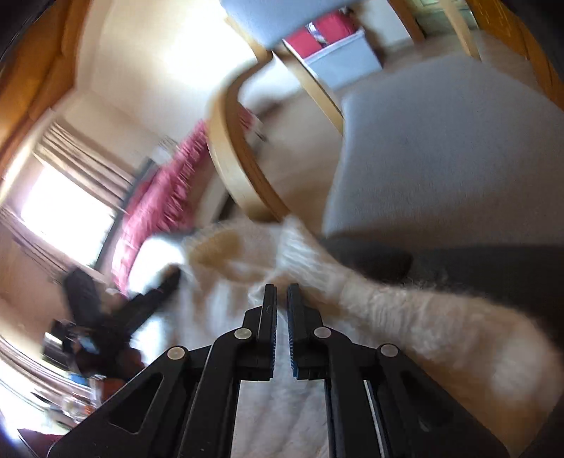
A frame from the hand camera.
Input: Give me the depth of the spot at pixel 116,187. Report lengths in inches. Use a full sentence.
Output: The spot at pixel 116,187 lies at roughly 99.0 in from the camera.
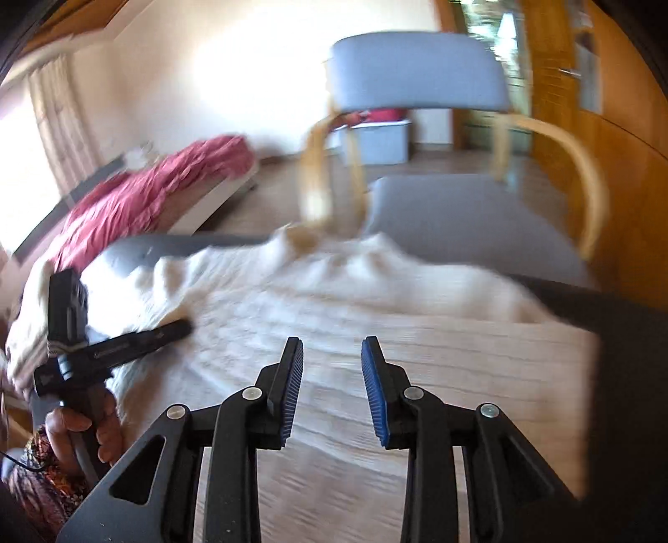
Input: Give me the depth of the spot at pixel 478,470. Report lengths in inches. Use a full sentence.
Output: The spot at pixel 478,470 lies at roughly 1.8 in from the camera.
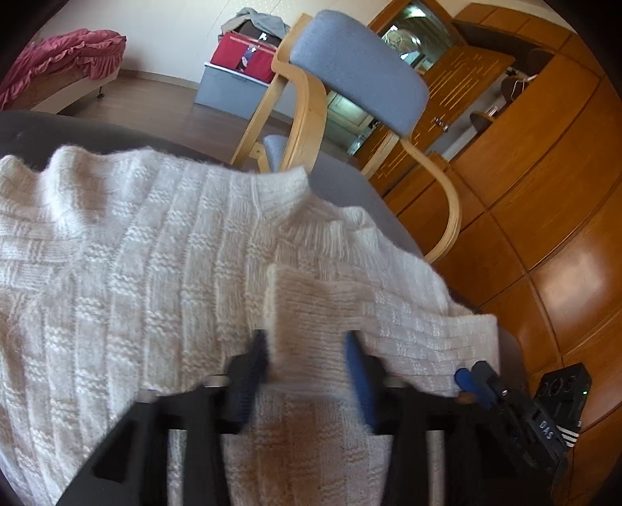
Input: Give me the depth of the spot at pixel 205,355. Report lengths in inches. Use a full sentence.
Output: The spot at pixel 205,355 lies at roughly 4.3 in from the camera.
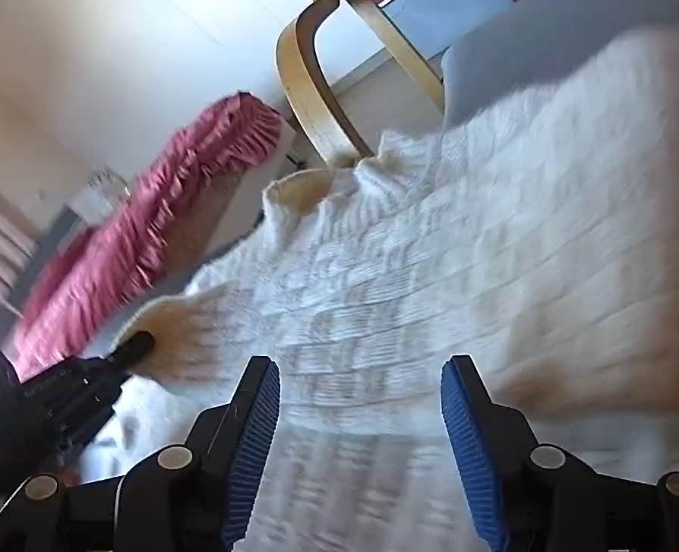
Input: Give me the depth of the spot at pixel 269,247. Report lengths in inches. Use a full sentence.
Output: The spot at pixel 269,247 lies at roughly 14.1 in from the camera.
